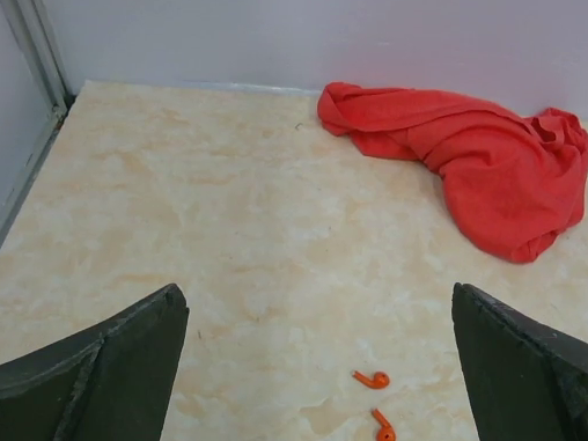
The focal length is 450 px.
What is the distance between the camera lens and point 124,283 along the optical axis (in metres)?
0.455

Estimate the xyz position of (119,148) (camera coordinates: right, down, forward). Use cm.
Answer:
(-21.7, -8.9, 58.0)

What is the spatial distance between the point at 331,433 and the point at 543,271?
307mm

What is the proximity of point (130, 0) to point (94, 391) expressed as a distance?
0.608 m

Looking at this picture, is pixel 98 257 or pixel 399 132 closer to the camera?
pixel 98 257

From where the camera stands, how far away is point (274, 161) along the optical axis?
1.912ft

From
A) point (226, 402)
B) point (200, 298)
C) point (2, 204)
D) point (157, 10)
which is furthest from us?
point (157, 10)

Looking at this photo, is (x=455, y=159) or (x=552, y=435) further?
(x=455, y=159)

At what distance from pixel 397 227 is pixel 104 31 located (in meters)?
0.462

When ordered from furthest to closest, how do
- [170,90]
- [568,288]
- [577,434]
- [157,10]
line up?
[170,90] > [157,10] > [568,288] > [577,434]

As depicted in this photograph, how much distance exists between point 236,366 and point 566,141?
0.507m

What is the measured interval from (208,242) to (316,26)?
325 mm

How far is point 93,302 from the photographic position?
0.439 meters

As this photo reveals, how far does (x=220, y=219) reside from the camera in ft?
1.690

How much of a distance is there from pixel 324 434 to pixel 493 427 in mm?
293

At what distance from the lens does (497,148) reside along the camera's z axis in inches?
19.88

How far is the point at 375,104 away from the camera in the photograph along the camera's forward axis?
1.934 ft

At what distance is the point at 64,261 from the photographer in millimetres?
467

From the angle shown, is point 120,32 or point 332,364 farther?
point 120,32

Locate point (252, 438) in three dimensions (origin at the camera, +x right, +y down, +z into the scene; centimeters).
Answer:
(-3.4, 18.0, 36.7)

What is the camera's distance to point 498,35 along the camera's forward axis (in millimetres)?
601

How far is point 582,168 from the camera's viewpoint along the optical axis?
1.839 ft

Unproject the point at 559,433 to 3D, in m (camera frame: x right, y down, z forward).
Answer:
(0.048, 0.039, 0.077)
